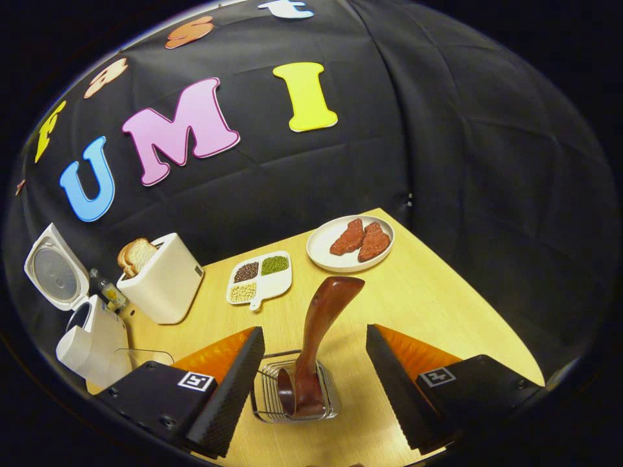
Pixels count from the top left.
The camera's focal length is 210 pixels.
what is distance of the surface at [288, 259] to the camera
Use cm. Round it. ~48 centimetres
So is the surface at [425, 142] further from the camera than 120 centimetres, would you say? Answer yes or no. no
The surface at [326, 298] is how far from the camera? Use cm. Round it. ~13 centimetres
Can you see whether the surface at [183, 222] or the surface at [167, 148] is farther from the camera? the surface at [183, 222]
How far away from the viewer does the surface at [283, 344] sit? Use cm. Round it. ~29 centimetres
